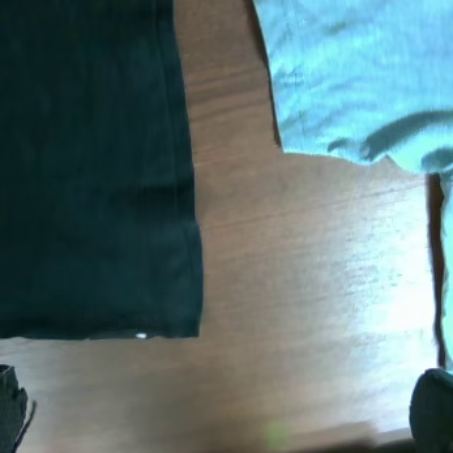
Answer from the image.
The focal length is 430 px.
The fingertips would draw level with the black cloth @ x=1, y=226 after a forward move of 0.19 meters.
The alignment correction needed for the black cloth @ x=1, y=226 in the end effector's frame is 0.15 meters left and 0.04 meters down.
